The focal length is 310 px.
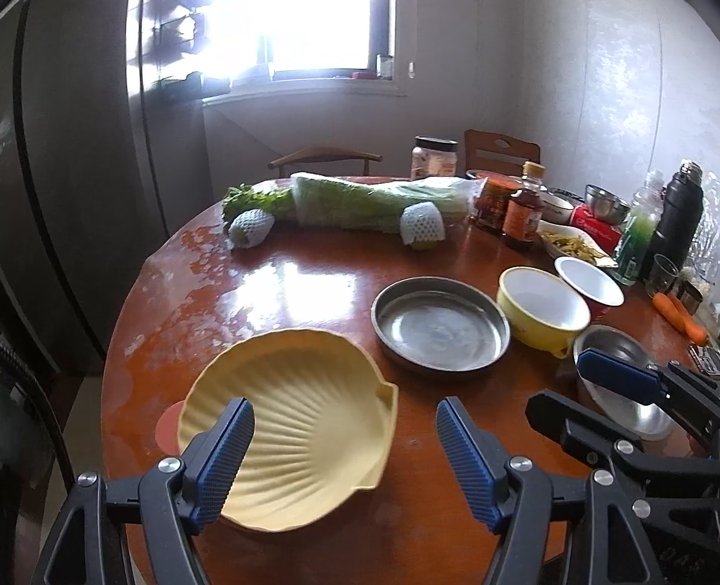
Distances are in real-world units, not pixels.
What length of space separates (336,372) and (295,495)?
9.8cm

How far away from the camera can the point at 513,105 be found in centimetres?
128.2

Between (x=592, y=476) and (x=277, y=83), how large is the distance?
1.484m

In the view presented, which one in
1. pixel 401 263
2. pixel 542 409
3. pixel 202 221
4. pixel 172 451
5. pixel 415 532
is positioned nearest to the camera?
pixel 542 409

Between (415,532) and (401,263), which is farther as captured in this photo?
(401,263)

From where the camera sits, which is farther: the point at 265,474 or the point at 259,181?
the point at 259,181

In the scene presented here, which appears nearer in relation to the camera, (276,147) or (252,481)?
(252,481)

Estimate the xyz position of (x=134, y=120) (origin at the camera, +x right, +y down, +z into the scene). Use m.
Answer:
(-0.579, -0.471, 0.561)

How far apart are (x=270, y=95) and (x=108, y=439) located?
138.5 centimetres

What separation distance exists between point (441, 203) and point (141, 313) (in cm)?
44.4

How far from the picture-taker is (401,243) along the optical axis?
18.18 inches

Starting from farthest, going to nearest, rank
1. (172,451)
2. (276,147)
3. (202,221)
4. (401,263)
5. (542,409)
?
(276,147)
(202,221)
(401,263)
(172,451)
(542,409)

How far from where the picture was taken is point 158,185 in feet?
2.471

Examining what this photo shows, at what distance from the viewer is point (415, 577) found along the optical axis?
12.5 centimetres

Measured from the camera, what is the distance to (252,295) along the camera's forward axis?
1.124ft

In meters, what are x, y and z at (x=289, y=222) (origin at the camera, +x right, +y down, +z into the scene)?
(-0.111, -0.113, 0.477)

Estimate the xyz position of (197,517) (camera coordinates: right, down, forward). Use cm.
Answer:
(-4.0, 5.5, 5.4)

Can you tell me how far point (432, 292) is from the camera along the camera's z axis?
34.8cm

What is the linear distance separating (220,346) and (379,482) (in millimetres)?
191

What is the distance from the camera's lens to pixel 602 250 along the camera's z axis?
0.470 m

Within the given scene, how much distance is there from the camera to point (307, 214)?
0.459 meters

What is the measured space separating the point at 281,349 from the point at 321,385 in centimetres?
4.3

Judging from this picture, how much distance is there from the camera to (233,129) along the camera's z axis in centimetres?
116.5
